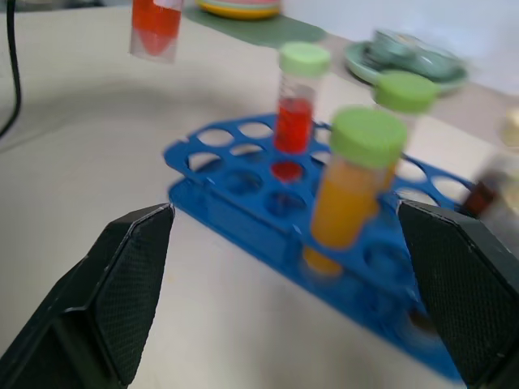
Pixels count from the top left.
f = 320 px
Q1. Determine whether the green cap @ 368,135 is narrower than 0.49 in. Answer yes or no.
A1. no

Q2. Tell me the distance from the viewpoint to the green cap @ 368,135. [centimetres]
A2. about 13.5 cm

